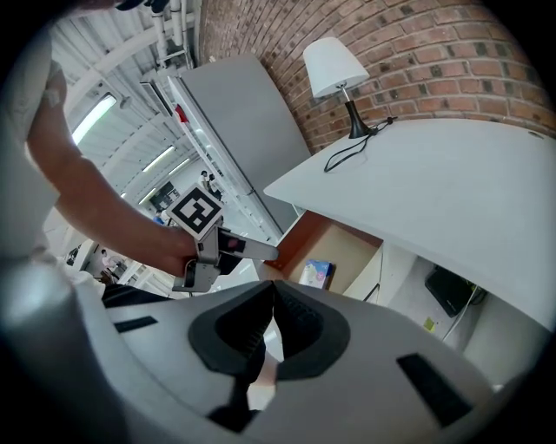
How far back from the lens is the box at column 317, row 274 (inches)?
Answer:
14.8 inches
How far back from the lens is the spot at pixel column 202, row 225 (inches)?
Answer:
6.7 inches
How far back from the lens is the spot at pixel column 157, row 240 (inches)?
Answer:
5.9 inches
